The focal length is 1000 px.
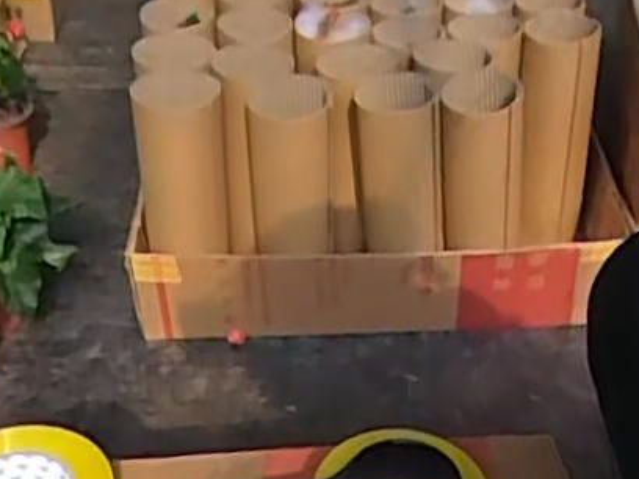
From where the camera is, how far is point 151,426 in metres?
1.149

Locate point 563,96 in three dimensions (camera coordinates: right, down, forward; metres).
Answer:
(0.287, -0.169, 1.187)

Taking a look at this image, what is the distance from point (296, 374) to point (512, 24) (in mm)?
509

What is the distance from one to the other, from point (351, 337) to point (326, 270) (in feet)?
0.392

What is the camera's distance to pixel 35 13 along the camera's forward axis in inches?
108.73

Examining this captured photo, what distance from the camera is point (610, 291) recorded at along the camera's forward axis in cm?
65.6

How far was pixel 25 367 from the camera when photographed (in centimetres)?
127.2

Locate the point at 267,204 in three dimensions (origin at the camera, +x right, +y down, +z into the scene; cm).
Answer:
(-6.0, -4.0, 116.2)

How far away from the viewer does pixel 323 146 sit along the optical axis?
3.713 ft

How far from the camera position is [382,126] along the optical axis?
45.12 inches

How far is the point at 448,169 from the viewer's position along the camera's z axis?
1141mm

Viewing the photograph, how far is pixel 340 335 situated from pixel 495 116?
37.5 cm

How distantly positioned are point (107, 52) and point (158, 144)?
1.428 m

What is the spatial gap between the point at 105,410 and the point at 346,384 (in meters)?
0.288

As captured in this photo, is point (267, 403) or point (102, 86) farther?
point (102, 86)

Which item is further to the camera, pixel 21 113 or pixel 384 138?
pixel 21 113

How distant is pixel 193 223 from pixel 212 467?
64.6 cm

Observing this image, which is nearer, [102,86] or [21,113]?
[21,113]

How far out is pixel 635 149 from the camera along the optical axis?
45.15 inches

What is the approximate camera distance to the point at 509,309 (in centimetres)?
122.8

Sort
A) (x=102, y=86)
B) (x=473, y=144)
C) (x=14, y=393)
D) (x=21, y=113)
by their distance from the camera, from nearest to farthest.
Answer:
1. (x=473, y=144)
2. (x=14, y=393)
3. (x=21, y=113)
4. (x=102, y=86)

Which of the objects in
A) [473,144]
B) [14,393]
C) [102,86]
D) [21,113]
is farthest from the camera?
[102,86]

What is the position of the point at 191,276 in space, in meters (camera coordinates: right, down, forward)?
(-0.157, 0.046, 1.247)
